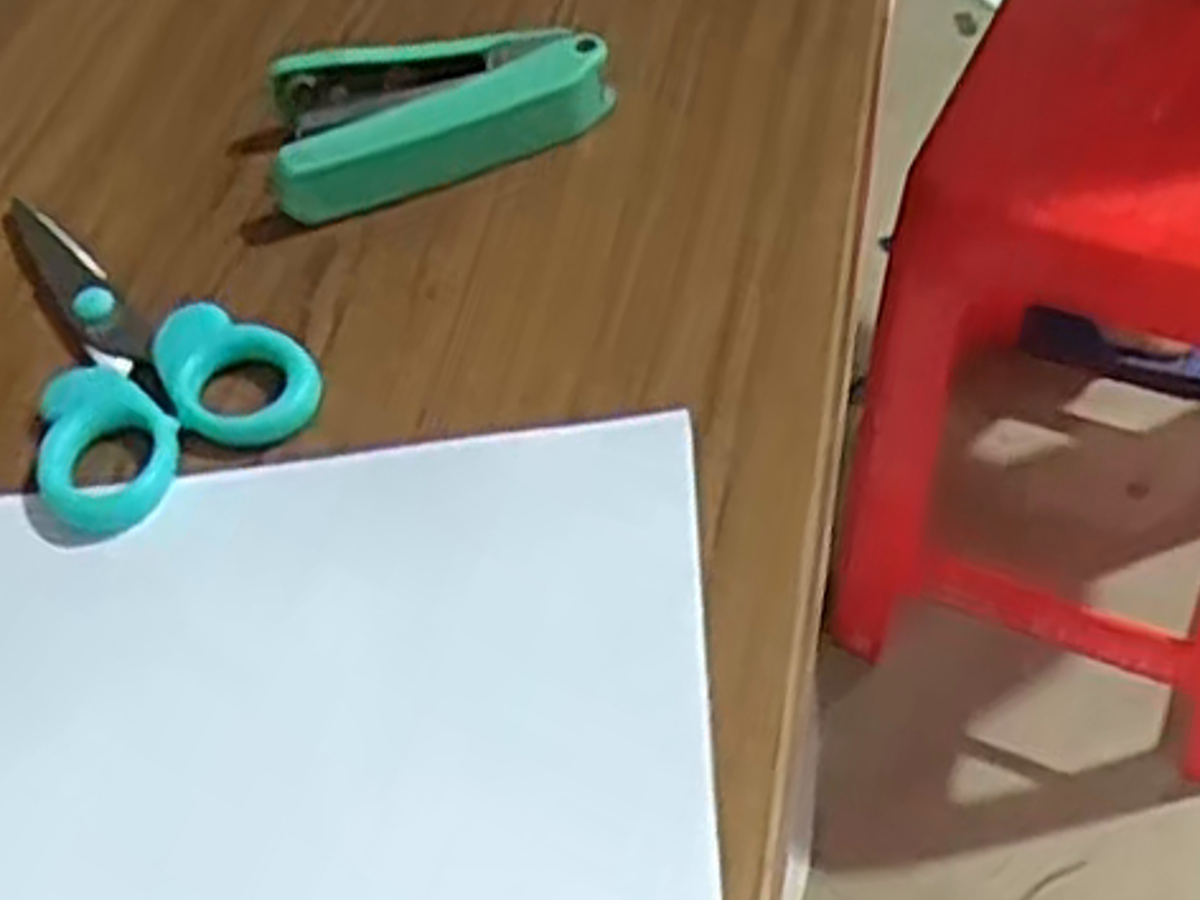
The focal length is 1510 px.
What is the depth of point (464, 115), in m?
0.392
